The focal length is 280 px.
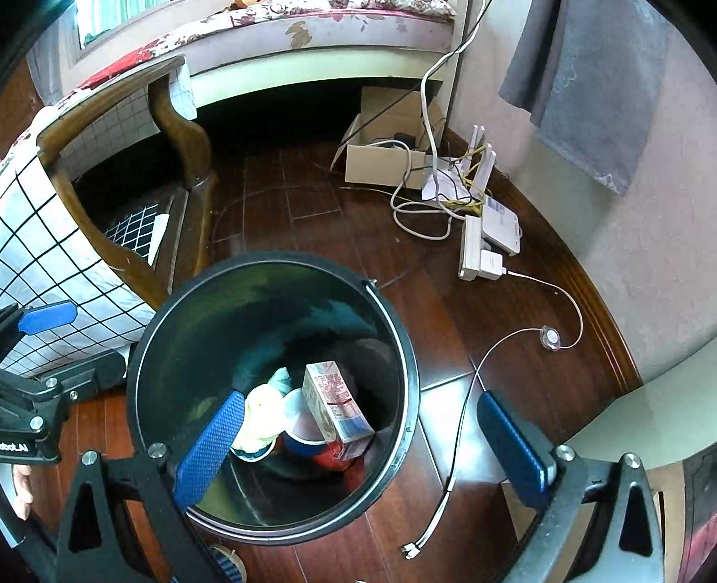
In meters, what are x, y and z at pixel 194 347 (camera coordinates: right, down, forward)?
(-0.170, 0.055, 0.253)

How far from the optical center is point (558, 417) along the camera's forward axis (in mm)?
369

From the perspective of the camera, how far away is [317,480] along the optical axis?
307mm

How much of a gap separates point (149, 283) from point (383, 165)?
1.859ft

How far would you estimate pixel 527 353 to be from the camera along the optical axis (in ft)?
1.45

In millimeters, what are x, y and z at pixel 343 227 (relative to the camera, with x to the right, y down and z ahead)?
(-33, -142, 611)

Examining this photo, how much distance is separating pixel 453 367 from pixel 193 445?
16.89 inches

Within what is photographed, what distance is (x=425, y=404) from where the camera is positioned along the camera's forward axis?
0.40 metres

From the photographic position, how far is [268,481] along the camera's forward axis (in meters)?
0.28

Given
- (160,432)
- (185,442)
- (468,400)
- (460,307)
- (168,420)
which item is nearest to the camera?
(185,442)

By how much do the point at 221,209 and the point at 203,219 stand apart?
159 mm

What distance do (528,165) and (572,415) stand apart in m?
0.56

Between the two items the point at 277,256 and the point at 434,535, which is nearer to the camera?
the point at 277,256

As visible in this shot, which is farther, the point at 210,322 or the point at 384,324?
the point at 210,322

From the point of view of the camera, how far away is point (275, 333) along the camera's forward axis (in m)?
0.32

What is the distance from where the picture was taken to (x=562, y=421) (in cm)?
36.4

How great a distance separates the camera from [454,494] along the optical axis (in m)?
0.32

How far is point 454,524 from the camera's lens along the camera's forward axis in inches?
11.36

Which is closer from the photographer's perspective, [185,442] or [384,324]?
[185,442]

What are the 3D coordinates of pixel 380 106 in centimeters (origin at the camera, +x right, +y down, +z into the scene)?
(6.5, -57.0, 72.8)

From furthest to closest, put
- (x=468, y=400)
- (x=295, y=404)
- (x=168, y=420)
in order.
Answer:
(x=468, y=400), (x=295, y=404), (x=168, y=420)

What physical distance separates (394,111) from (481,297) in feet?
2.04

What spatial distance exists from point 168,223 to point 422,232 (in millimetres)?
569
